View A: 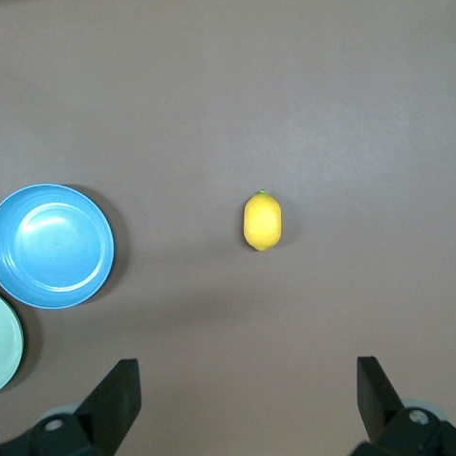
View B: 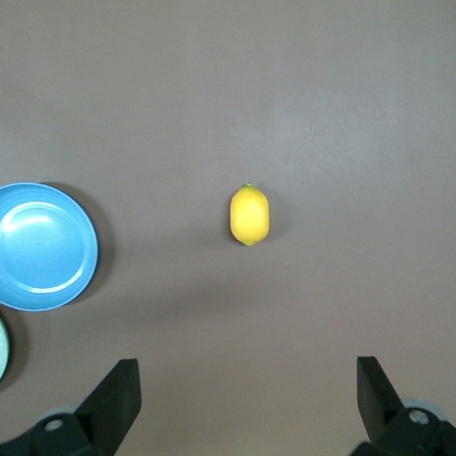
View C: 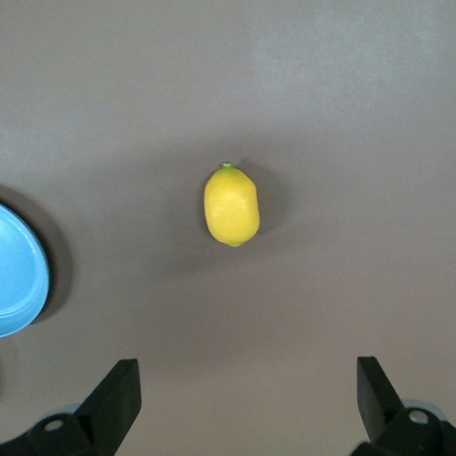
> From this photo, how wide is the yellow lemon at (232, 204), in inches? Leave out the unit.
2.3
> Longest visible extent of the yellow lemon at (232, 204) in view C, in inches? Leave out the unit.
3.8
